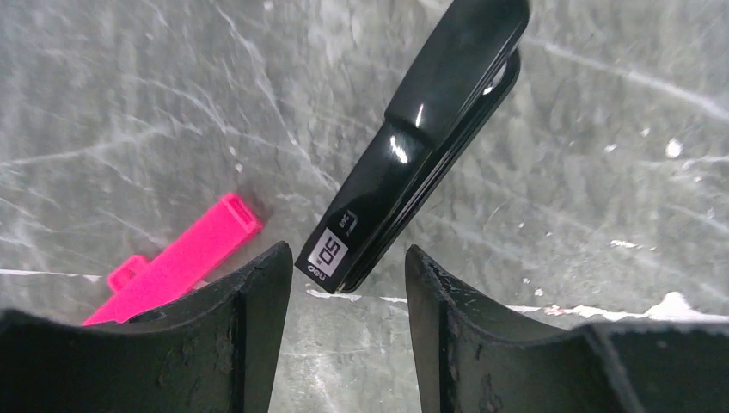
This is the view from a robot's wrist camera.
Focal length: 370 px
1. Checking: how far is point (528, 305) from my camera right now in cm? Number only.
19.2
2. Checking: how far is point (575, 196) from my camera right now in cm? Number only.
18.8
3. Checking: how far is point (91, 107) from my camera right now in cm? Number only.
22.5
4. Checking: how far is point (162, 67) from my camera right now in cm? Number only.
21.8
